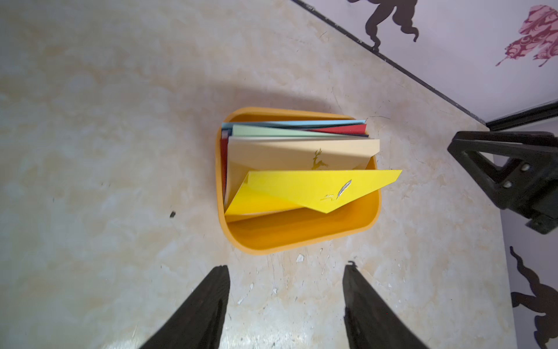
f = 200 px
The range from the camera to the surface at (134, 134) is 0.24 metres.
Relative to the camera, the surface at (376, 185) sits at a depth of 0.27 metres.
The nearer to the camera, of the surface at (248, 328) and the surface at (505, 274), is the surface at (248, 328).
